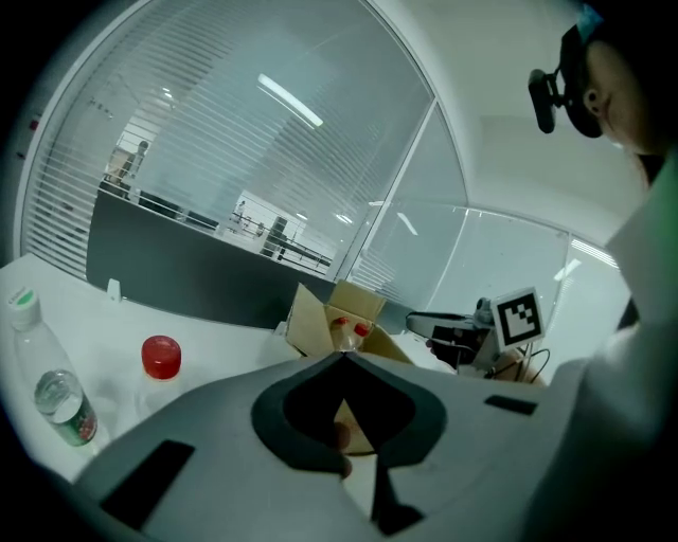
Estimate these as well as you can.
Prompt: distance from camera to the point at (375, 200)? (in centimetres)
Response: About 69 cm

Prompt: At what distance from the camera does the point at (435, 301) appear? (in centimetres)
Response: About 152 cm

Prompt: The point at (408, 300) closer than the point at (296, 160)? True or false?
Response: False

